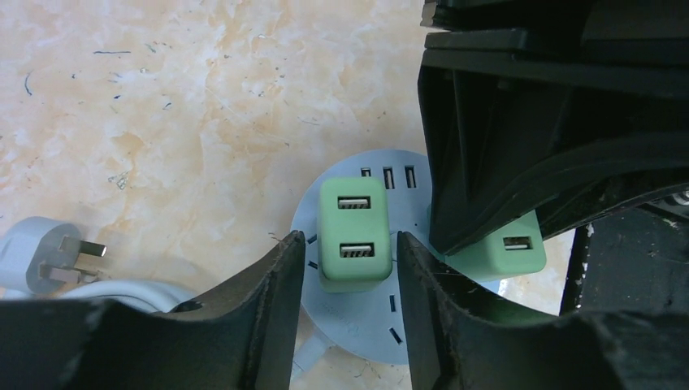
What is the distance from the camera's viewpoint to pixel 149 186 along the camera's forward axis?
0.685 feet

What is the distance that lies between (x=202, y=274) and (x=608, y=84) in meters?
0.19

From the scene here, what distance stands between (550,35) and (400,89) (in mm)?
167

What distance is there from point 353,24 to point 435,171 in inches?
6.92

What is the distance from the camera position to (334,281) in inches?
4.86

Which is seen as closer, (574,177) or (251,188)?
(574,177)

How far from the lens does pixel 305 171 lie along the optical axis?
219 millimetres

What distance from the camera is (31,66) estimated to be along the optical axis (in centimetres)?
23.5

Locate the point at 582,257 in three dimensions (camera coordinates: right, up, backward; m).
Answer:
(0.140, -0.038, -0.210)

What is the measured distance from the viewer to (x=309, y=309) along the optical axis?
0.16 meters

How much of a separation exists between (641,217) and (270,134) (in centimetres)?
24.2

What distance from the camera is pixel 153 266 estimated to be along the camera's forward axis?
19.2 centimetres

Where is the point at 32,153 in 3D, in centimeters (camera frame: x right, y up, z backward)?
(-19.4, 2.6, -21.2)

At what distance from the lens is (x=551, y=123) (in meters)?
0.09

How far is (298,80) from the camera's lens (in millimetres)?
244

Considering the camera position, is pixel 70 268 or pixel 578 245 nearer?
pixel 70 268

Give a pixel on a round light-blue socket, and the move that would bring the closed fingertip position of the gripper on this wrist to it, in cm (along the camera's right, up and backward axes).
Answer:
[382,325], offset (1.5, -4.1, -1.4)

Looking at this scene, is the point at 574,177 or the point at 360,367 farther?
the point at 360,367
